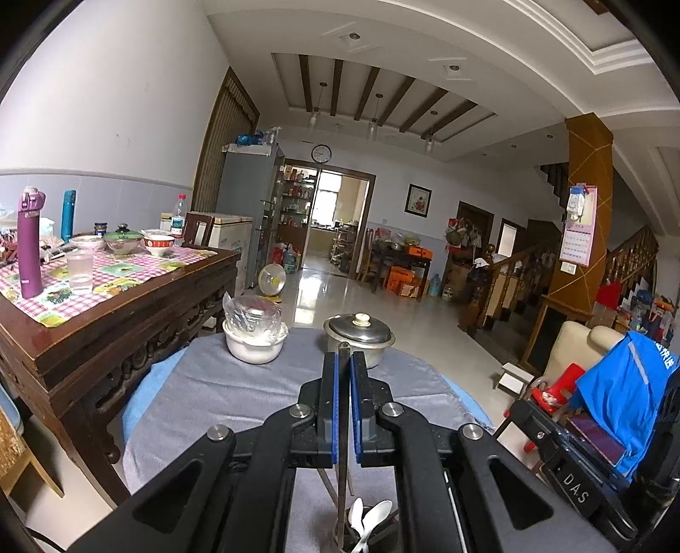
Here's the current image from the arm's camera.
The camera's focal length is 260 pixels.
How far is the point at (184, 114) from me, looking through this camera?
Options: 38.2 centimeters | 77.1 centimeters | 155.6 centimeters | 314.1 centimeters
155.6 centimeters
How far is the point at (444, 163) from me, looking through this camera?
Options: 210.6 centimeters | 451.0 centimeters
451.0 centimeters
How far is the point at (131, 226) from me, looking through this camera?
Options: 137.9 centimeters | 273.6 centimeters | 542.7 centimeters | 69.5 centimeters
137.9 centimeters
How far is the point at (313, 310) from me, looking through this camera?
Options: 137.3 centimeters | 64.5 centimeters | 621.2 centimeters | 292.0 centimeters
292.0 centimeters
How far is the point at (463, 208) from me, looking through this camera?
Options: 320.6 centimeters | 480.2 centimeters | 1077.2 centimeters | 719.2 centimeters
480.2 centimeters
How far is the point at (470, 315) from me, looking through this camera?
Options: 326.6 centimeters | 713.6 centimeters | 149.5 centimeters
326.6 centimeters
